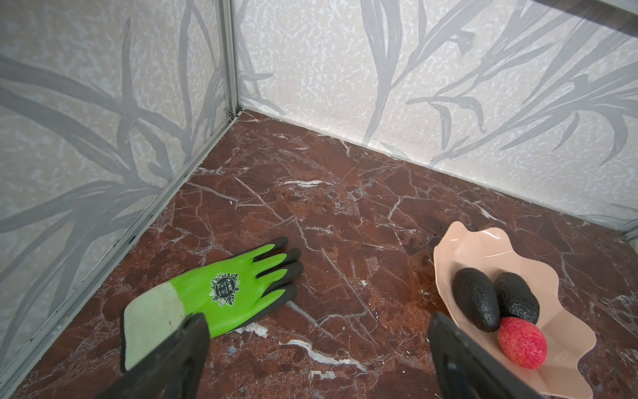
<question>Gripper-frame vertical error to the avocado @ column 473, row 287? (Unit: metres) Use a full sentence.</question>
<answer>The up/down offset of the avocado @ column 473, row 287 from the tool axis, in gripper coordinates, is 0.20 metres down.</answer>
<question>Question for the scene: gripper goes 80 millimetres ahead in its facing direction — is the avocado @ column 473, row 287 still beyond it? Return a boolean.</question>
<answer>True</answer>
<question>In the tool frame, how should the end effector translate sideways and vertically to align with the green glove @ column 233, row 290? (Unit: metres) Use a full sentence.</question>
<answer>The sideways and vertical offset from the gripper's axis to the green glove @ column 233, row 290 is 0.12 metres to the left and 0.17 metres down.</answer>
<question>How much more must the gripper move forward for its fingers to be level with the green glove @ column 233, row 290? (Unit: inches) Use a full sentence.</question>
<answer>The forward offset of the green glove @ column 233, row 290 from the gripper's fingertips along the approach axis is 7 inches.</answer>
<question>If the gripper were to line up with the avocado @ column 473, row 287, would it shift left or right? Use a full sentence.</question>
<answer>Relative to my fingers, the avocado @ column 473, row 287 is on my right.</answer>
